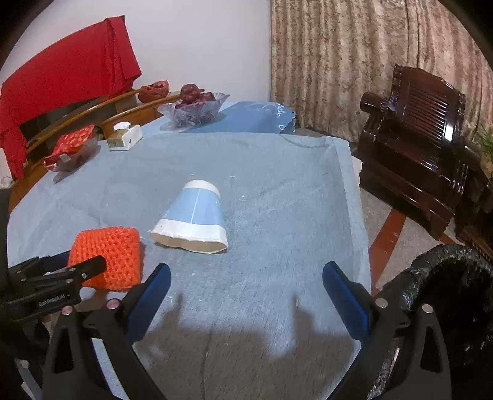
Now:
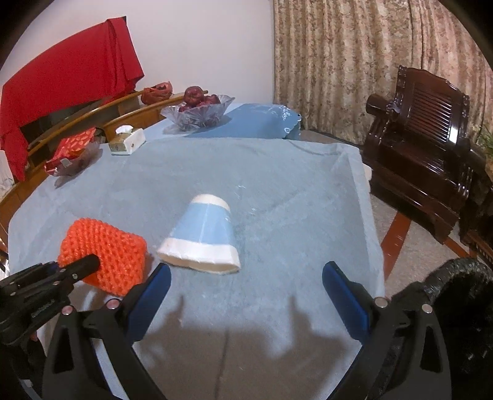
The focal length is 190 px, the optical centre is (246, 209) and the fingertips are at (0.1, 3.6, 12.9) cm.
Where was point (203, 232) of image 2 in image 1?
[194, 214]
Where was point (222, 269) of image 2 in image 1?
[212, 249]
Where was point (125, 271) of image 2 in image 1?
[122, 261]
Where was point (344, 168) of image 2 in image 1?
[332, 159]
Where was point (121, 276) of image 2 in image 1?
[119, 266]
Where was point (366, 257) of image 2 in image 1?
[349, 239]
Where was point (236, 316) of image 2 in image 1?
[224, 292]
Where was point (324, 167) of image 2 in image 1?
[313, 158]
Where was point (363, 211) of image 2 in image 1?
[348, 197]
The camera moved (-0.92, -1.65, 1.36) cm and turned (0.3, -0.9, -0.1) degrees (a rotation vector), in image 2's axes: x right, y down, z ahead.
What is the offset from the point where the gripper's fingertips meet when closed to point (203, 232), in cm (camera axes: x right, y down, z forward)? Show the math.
In image 1: (194, 214)
Lens distortion: small
Corrected for the turn = (194, 214) rotated by (-0.3, 0.9, 0.1) degrees = (197, 215)
Disparity in y = 215 - 232 = -17 px
Pixels from centre = 215 - 209 = 6 px
Depth = (focal length × move down - pixels from centre × move ahead) / disparity = (190 × (-1.65) - 6 × 1.36) / (-17) = (-313.5 - 8.16) / (-17) = -321.66 / (-17) = 18.9 cm
Right of the camera = (x - centre x) × depth / focal length = (203 - 246) × 18.9 / 190 = -4.3 cm
Down from the camera = (y - centre y) × depth / focal length = (232 - 209) × 18.9 / 190 = 2.3 cm
From the fingertips = (right, down, depth) - fingertips = (-4.3, 2.3, 18.9) - (0.1, 3.6, 12.9) = (-4.4, -1.3, 6.0) cm
If I closed now, would that point be between the fingertips? no
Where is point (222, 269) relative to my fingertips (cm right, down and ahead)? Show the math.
In image 1: (212, 249)
Lens distortion: too large to triangulate
Estimated depth ≈ 17.6 cm
Right of the camera ≈ -2.3 cm
Down from the camera ≈ 5.8 cm
From the fingertips = (right, down, depth) - fingertips = (-2.3, 5.8, 17.6) - (0.1, 3.6, 12.9) = (-2.4, 2.2, 4.7) cm
If I closed now, would that point be between the fingertips? no
